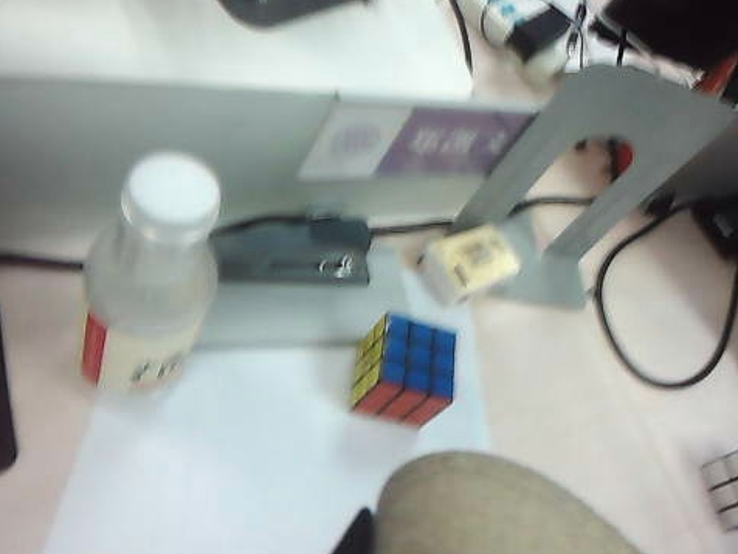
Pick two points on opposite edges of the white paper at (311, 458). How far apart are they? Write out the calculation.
Physical size ≈ 30.6 cm
Opposite edges: (48, 540), (481, 407)
Apparent size = √((481 - 48)² + (540 - 407)²) = 453 px
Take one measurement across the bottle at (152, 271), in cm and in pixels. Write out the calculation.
Physical size ≈ 6.7 cm
Opposite edges: (84, 269), (216, 273)
Apparent size = √((216 - 84)² + (273 - 269)²) = 132 px
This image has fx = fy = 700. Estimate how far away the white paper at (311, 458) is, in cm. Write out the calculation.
Distance = focal length · physical size / apparent size = 700 · 30.6 / 453 = 47.3 cm
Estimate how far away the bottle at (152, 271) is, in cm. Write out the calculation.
Distance = focal length · physical size / apparent size = 700 · 6.7 / 132 = 35.5 cm
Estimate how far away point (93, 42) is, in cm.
53.8
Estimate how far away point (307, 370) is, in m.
0.522
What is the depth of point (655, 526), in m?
0.589
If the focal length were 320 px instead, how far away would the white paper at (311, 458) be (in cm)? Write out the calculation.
Distance = focal length · physical size / apparent size = 320 · 30.6 / 453 = 21.6 cm
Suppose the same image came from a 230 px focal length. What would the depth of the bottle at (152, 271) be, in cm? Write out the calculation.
Distance = focal length · physical size / apparent size = 230 · 6.7 / 132 = 11.7 cm
